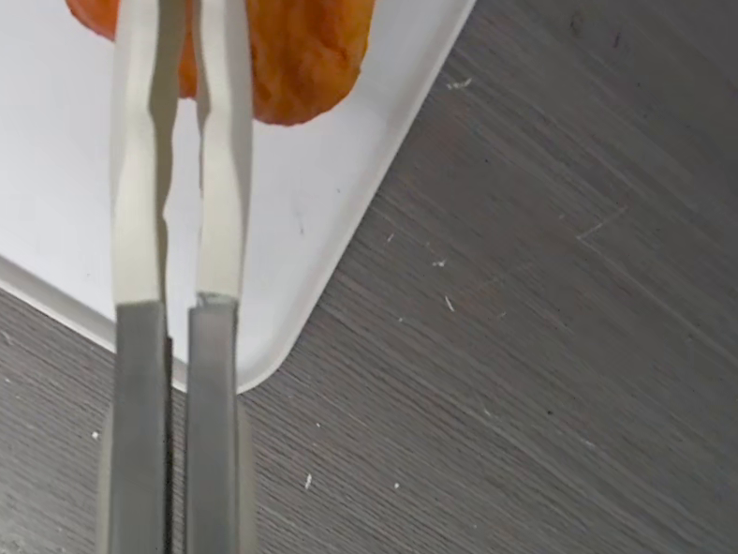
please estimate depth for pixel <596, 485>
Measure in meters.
Somewhere near 0.346 m.
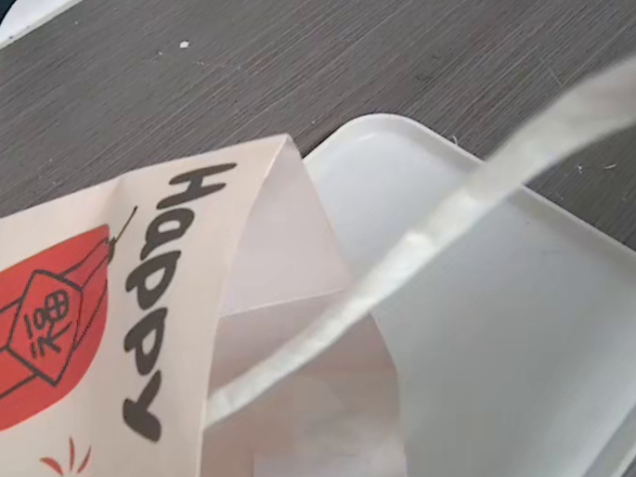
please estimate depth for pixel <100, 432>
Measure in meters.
Somewhere near 0.108 m.
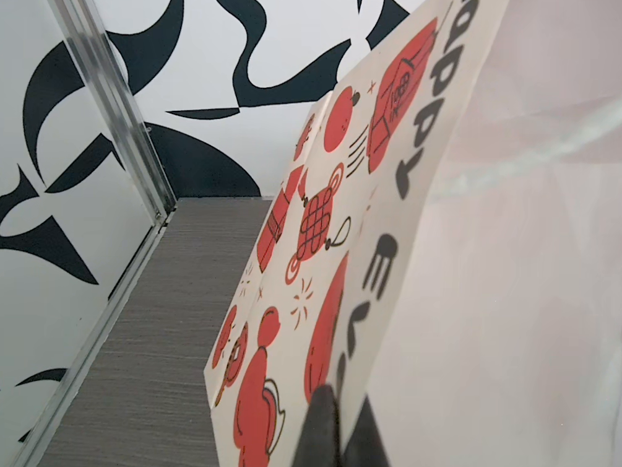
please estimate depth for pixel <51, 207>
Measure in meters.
Somewhere near 0.478 m.
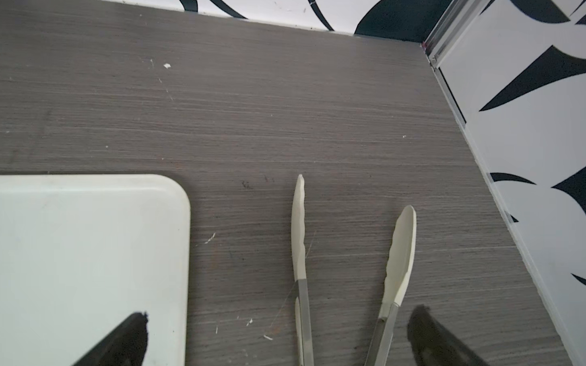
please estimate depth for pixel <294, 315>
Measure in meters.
Somewhere near 0.229 m.
